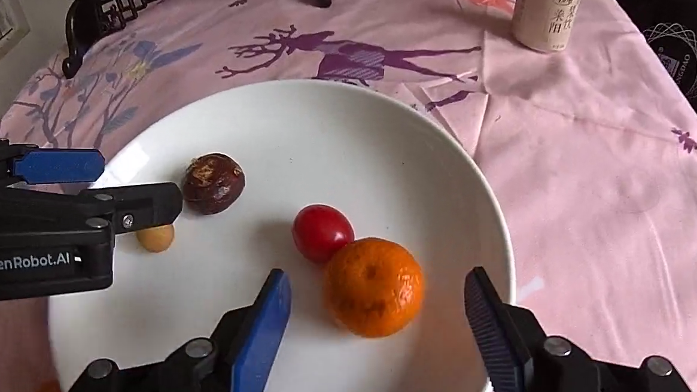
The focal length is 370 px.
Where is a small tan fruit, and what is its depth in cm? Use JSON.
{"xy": [155, 238], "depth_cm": 17.8}
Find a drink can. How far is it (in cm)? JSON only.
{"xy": [548, 5], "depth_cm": 29.3}
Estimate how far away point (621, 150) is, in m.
0.237
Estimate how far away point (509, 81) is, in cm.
29.0
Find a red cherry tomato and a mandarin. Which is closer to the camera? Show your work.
Red cherry tomato: at (323, 232), depth ≈ 17.2 cm
Mandarin: at (374, 287), depth ≈ 14.8 cm
Depths: 14.8 < 17.2
Closer to the camera: mandarin
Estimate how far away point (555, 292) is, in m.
0.178
